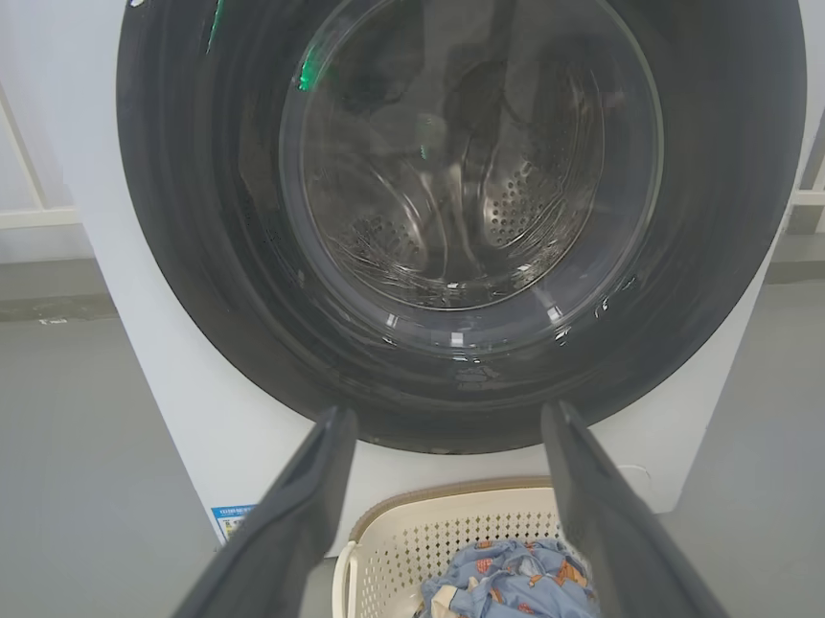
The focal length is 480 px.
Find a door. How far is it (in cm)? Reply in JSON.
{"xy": [165, 240], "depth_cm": 32.6}
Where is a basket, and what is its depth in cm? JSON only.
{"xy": [423, 547], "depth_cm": 54.4}
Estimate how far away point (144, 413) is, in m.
0.799
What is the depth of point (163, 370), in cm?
41.1
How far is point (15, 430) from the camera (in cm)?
76.9
